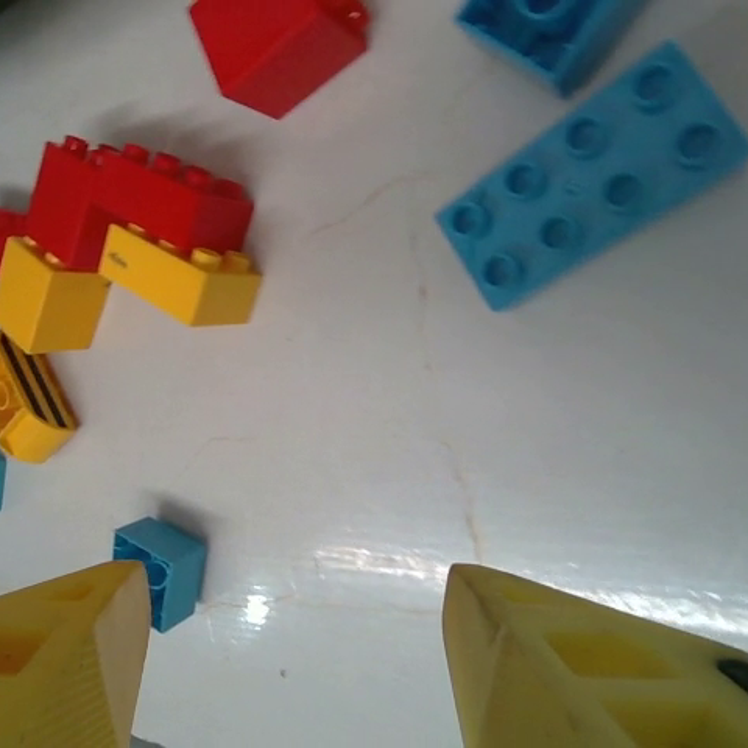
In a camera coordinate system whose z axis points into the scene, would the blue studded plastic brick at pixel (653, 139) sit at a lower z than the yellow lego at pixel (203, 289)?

Yes

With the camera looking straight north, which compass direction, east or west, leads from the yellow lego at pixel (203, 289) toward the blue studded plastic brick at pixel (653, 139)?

East

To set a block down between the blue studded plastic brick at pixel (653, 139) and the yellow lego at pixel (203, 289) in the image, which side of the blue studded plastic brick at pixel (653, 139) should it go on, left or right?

Left

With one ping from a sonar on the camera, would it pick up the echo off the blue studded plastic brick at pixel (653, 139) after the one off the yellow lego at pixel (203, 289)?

No

